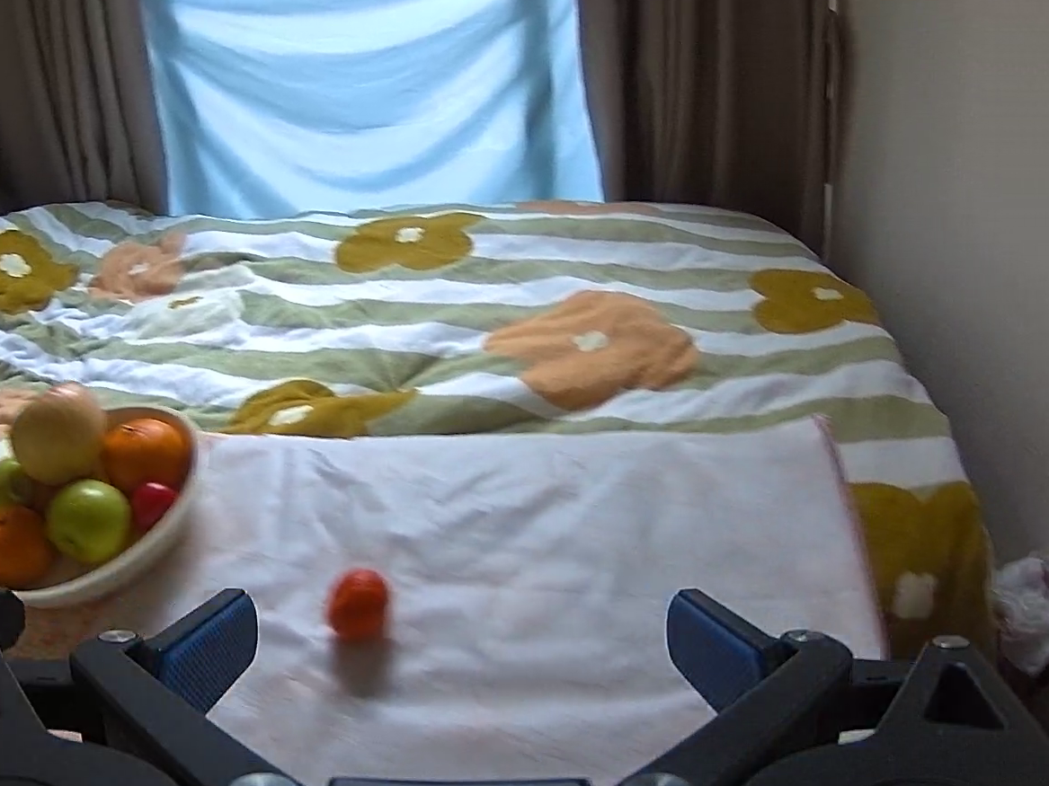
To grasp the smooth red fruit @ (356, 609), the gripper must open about 1.2 in.
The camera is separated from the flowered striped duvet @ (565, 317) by 37.7 in.
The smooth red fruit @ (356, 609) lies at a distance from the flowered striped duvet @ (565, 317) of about 28.0 in.
